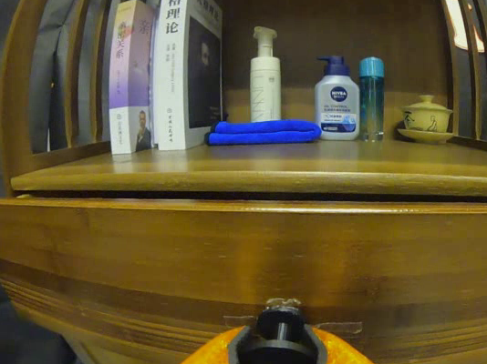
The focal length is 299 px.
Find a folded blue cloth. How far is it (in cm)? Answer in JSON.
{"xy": [263, 132], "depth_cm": 34.4}
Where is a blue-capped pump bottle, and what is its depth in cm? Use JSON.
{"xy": [336, 100], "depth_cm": 36.7}
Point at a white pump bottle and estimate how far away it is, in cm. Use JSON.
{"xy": [264, 79], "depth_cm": 36.6}
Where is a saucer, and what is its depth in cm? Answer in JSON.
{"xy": [426, 136], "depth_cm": 38.6}
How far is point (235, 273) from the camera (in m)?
0.148
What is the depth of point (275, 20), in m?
0.422
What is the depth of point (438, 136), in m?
0.383
